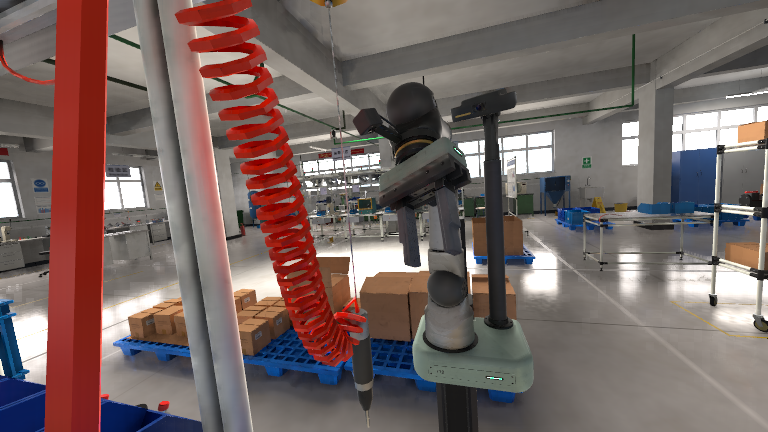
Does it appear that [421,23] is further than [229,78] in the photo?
No

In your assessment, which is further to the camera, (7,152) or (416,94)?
(7,152)

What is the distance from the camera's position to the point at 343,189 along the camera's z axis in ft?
39.814

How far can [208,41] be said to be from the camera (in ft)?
0.569

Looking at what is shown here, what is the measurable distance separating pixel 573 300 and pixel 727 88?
33.098 ft

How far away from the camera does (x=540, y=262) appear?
4334 mm

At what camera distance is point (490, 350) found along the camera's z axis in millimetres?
742

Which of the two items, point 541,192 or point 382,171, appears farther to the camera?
point 541,192

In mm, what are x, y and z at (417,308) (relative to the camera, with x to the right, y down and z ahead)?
(267, 737, 2145)

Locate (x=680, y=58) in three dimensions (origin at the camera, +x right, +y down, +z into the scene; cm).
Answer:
(548.9, -291.6, 498.2)

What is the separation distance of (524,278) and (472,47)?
3443 millimetres

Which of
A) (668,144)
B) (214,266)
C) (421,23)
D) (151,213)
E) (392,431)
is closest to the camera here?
(214,266)

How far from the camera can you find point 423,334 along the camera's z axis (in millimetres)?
845

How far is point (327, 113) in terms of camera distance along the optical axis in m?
7.571

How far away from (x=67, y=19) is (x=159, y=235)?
1299.1cm

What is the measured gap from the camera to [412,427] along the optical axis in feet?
5.113

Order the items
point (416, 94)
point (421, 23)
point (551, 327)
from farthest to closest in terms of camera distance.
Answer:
point (421, 23), point (551, 327), point (416, 94)

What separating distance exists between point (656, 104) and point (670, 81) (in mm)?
533

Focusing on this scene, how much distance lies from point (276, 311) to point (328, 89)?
10.910 feet

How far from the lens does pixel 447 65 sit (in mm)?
4159

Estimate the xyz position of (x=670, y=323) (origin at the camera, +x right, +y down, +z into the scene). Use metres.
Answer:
(2.531, 0.950, 2.377)

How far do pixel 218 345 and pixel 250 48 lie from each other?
11.29 inches

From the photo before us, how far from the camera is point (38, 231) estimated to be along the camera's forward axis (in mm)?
7661
